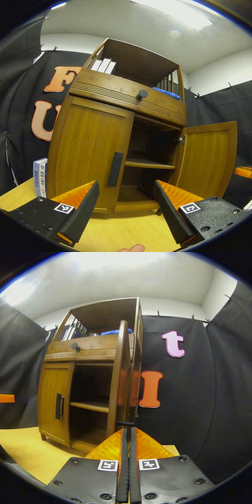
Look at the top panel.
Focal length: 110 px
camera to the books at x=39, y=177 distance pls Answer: 37 cm or so.
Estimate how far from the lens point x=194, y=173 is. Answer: About 36 cm.
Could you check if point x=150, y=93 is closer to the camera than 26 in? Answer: yes
